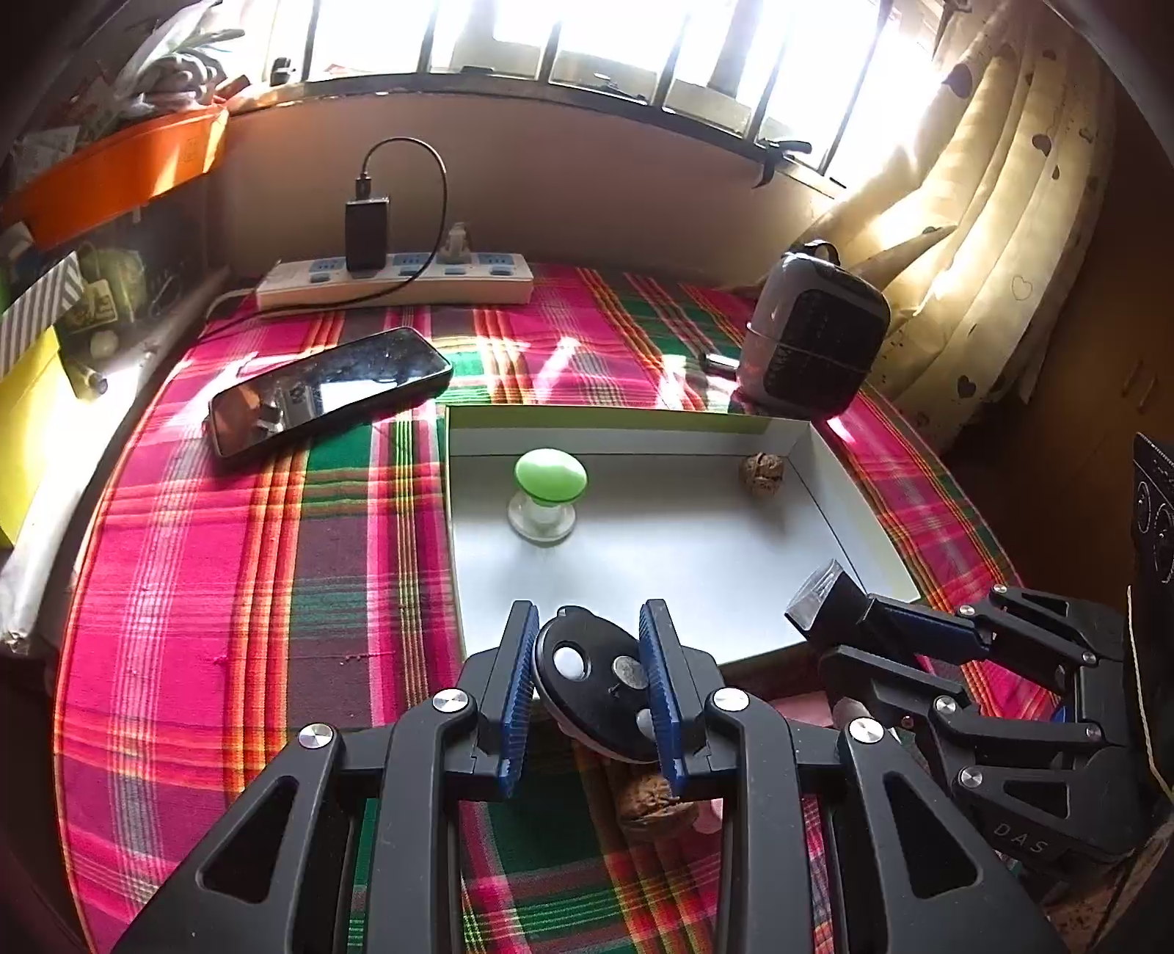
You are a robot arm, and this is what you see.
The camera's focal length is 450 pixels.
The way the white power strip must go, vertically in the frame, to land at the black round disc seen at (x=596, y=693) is down.
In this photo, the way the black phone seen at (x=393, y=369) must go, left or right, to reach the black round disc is right.
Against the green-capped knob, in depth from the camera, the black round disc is closer.
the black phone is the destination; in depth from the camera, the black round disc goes farther
